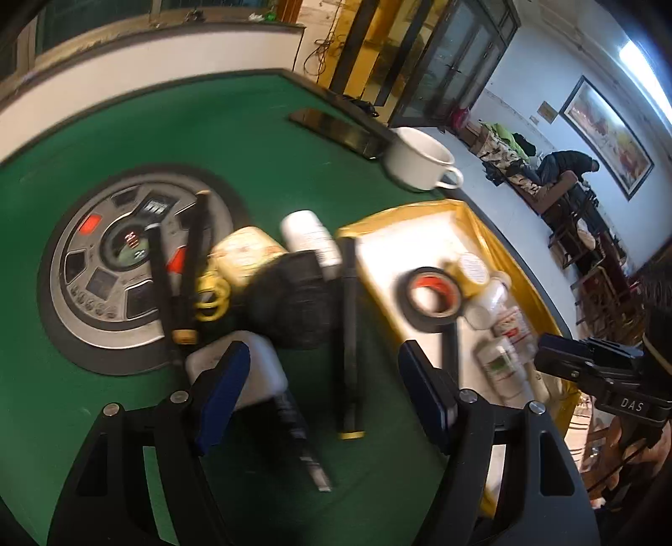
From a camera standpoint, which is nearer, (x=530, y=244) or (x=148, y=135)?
(x=148, y=135)

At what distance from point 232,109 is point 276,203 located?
0.237 metres

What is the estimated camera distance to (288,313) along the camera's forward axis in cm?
14.9

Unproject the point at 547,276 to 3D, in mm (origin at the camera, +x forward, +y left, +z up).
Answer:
(1914, -2274, -6)

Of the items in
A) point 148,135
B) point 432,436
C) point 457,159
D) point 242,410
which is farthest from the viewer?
point 457,159

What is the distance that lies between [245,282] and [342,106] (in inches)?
16.64

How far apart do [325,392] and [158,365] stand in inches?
4.66

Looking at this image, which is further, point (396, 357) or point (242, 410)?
point (396, 357)

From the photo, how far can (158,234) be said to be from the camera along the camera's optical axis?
0.188m

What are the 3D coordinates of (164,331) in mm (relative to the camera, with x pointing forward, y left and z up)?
(153, 111, -38)

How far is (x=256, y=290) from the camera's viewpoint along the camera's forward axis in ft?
0.506

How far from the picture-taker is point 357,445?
0.501ft

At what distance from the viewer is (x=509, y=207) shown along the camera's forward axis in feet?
7.656

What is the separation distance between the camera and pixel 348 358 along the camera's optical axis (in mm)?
165

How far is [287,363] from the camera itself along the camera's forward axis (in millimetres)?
172

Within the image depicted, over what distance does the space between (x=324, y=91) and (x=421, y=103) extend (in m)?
2.690

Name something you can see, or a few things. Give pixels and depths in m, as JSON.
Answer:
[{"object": "white container", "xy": [256, 362], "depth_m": 0.132}, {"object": "round grey control panel", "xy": [105, 269], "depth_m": 0.160}, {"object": "white bottle", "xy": [311, 234], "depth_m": 0.202}, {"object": "black marker", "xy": [348, 336], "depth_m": 0.171}]

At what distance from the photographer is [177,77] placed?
0.738m
